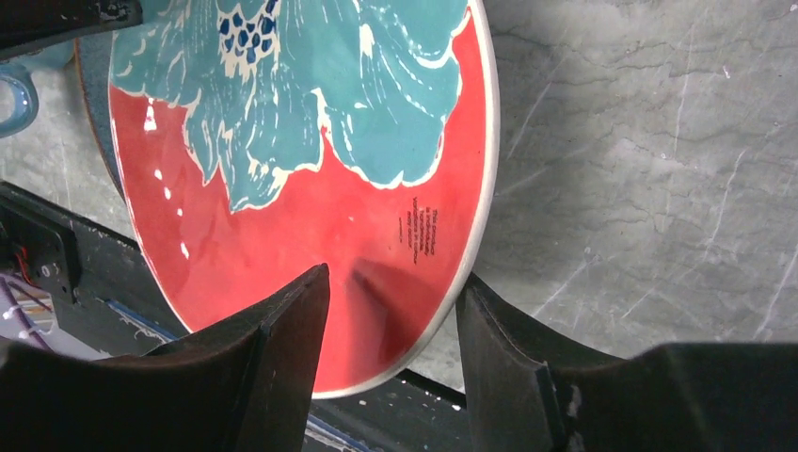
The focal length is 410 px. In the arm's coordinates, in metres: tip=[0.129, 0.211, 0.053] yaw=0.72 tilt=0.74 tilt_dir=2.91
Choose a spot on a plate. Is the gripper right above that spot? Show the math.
Plate: pixel (306, 108)
Going straight down, the gripper lands at: (390, 275)
Error right in the image ≈ -0.048 m
Error up in the image ≈ 0.058 m
Image right, in the arm's axes = (cos(yaw), sin(yaw)) = (cos(0.72), sin(0.72)) = (0.752, 0.659)
Image up, in the arm's axes = (-sin(yaw), cos(yaw)) = (-0.659, 0.752)
Move = error right × image right + error up × image up = -0.048 × (0.752, 0.659) + 0.058 × (-0.659, 0.752) = (-0.074, 0.012) m
Goal = tip + move = (0.129, 0.211) + (-0.074, 0.012) = (0.055, 0.223) m
Distance to move = √((-0.074)² + 0.012²) = 0.075 m
Lined up (within 0.02 m)? 0.075 ≥ 0.02, so no
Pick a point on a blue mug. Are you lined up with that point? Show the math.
Blue mug: pixel (51, 58)
Going straight down, the gripper lands at: (390, 275)
Error right in the image ≈ -0.267 m
Error up in the image ≈ 0.089 m
Image right, in the arm's axes = (cos(yaw), sin(yaw)) = (cos(0.72), sin(0.72)) = (0.752, 0.659)
Image up, in the arm's axes = (-sin(yaw), cos(yaw)) = (-0.659, 0.752)
Move = error right × image right + error up × image up = -0.267 × (0.752, 0.659) + 0.089 × (-0.659, 0.752) = (-0.259, -0.109) m
Goal = tip + move = (0.129, 0.211) + (-0.259, -0.109) = (-0.130, 0.102) m
Distance to move = √((-0.259)² + (-0.109)²) = 0.281 m
Lined up (within 0.02 m)? 0.281 ≥ 0.02, so no
